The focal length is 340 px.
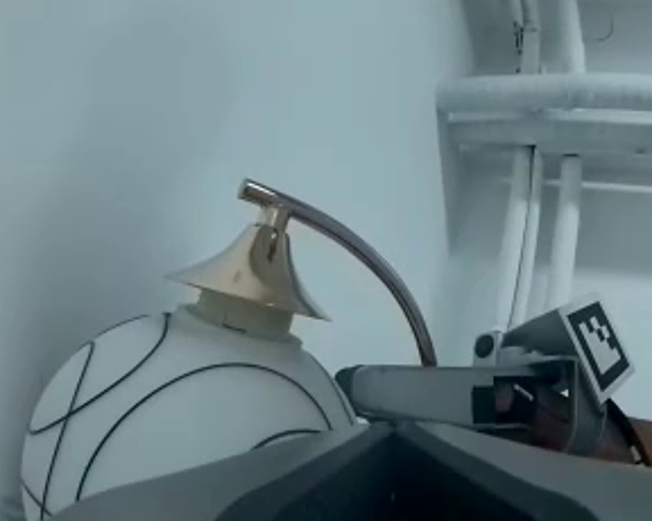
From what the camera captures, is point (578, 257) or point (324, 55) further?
point (578, 257)

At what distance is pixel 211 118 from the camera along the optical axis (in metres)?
0.495

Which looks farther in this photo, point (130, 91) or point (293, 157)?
point (293, 157)

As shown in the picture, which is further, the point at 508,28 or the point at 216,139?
the point at 508,28

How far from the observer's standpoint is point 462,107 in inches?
45.96

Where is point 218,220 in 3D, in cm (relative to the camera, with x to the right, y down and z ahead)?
(-17.2, -6.2, 53.8)

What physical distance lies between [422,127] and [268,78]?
0.721 metres

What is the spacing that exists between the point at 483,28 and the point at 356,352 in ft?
6.276

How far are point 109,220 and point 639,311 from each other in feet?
5.168

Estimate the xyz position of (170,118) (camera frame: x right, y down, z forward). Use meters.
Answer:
(-0.221, -0.194, 0.444)

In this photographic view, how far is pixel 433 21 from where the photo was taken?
1076 mm

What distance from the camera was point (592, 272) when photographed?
1104 millimetres

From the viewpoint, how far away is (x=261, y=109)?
1.856 ft

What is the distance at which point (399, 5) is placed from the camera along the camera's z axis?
2.892 feet

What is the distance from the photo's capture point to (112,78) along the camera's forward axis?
0.367 meters

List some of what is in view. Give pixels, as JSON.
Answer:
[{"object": "white lined globe", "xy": [177, 415]}]

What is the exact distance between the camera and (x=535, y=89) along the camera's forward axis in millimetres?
959

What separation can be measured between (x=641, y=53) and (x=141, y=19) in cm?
204.3
